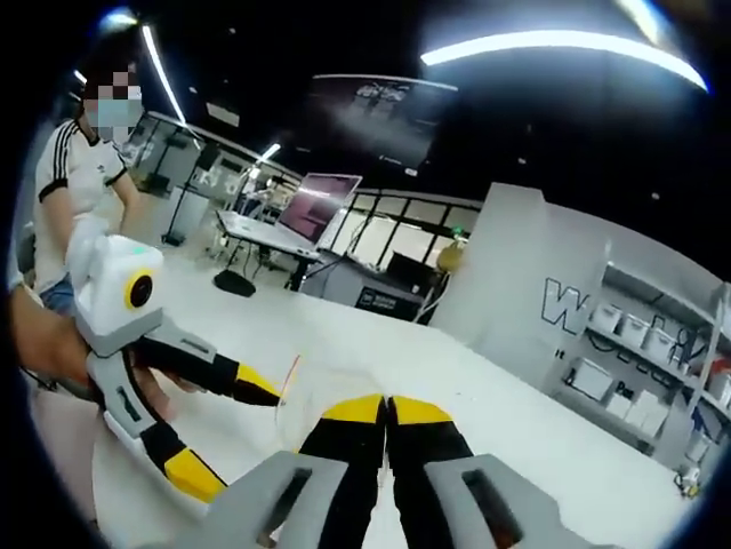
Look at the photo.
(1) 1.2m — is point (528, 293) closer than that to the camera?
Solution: no
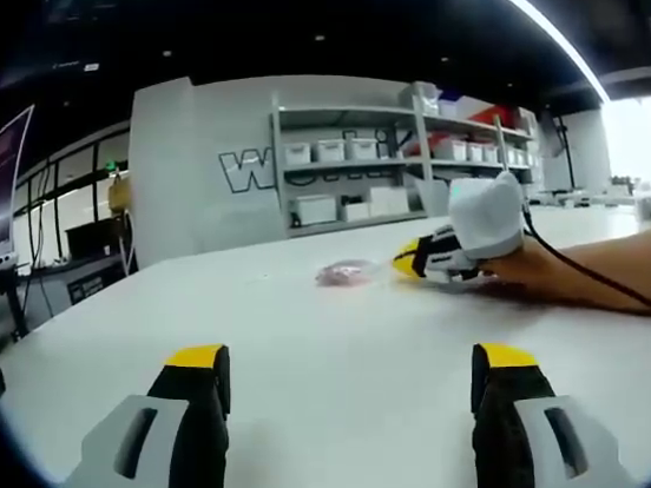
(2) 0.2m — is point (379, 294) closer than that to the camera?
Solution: no
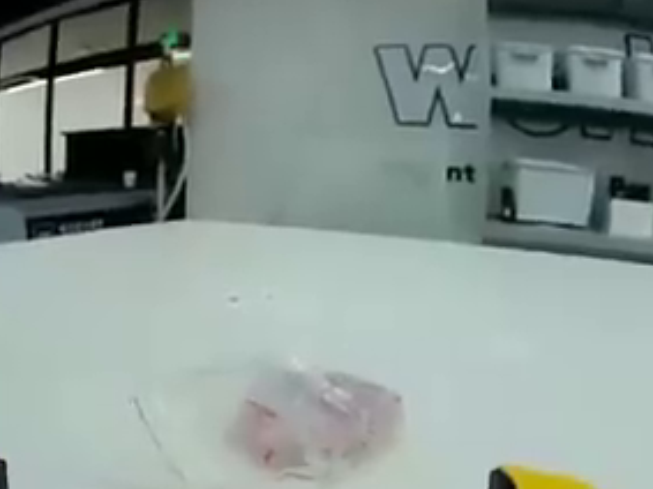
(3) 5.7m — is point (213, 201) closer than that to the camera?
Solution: yes
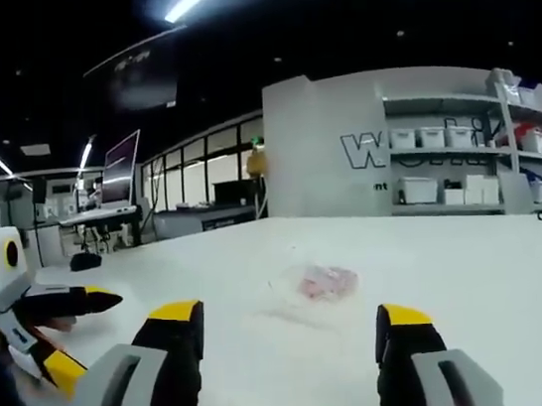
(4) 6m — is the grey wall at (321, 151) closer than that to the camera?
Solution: yes
